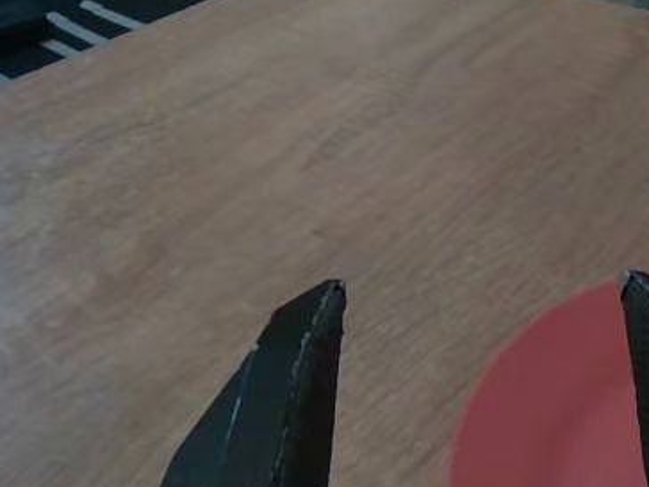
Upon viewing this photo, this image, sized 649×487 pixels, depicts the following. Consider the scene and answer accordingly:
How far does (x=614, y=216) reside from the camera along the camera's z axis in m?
0.32

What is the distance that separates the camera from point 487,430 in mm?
222

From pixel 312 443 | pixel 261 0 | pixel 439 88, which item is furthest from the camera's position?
pixel 261 0

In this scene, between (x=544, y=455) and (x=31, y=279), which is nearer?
(x=544, y=455)

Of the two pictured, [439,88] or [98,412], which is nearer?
[98,412]

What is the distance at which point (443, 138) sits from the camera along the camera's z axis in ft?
1.24

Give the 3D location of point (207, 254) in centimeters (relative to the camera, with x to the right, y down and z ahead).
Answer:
(-5.0, 0.4, 32.8)

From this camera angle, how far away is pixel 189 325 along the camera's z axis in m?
0.29

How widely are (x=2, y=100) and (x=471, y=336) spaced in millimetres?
340

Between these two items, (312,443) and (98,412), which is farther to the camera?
(98,412)

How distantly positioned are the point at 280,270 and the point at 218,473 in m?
0.24

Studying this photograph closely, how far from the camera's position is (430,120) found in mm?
395

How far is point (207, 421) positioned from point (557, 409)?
0.17m

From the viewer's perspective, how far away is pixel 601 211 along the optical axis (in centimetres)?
31.8

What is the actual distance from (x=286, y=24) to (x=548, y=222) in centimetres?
28.0

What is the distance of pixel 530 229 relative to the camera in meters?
0.31

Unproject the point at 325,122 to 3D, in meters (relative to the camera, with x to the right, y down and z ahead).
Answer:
(0.001, -0.067, 0.405)

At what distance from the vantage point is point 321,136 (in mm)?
393

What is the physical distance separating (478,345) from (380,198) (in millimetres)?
104

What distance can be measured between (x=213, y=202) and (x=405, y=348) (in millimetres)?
136

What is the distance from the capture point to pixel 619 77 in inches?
16.23

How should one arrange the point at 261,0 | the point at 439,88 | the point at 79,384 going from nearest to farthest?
the point at 79,384 < the point at 439,88 < the point at 261,0

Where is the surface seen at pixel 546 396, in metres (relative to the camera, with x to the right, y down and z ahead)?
(0.070, 0.049, 0.227)
